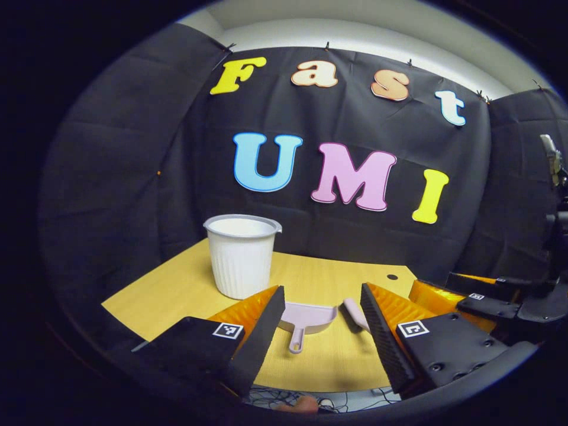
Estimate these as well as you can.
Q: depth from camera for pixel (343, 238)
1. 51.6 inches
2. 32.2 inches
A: 2
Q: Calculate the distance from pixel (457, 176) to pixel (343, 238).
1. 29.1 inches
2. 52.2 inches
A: 1
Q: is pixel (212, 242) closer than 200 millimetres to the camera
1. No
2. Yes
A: 1
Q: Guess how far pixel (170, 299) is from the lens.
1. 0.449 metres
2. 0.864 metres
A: 1
